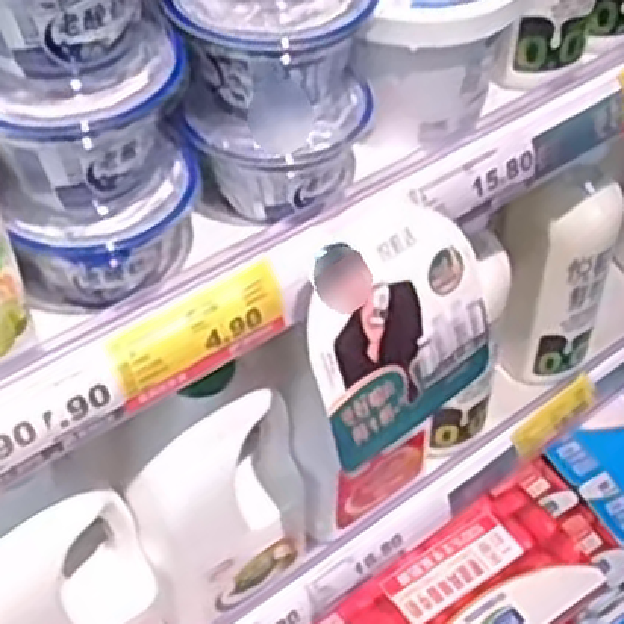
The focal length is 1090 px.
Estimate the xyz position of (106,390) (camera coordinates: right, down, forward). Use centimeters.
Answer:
(-9.2, 3.5, 49.4)

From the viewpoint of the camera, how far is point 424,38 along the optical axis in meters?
0.515

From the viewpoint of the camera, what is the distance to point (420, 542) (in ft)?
2.705

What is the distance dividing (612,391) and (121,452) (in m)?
0.461

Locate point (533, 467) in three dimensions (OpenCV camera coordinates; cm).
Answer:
(18.1, 12.7, 87.2)

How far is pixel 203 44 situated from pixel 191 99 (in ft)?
0.162

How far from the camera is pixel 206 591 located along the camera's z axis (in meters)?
0.692

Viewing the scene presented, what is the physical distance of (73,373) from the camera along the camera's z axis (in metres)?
0.488

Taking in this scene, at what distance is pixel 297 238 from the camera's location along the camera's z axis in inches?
21.00

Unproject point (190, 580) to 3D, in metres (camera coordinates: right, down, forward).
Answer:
(-0.076, 0.168, 0.678)

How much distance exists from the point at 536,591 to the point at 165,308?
445 millimetres

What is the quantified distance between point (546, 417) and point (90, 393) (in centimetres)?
47.4

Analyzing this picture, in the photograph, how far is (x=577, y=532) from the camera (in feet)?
2.762

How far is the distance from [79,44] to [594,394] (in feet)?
1.997

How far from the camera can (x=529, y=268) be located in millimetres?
805

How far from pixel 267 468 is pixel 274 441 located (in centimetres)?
2.2

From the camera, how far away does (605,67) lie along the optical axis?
0.641 m

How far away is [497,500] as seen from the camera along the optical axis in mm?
859
